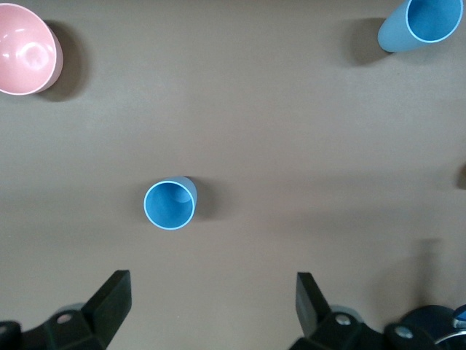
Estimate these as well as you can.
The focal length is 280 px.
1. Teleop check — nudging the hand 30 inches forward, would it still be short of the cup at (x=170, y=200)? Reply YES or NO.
NO.
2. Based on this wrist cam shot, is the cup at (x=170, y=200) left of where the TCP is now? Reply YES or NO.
YES.
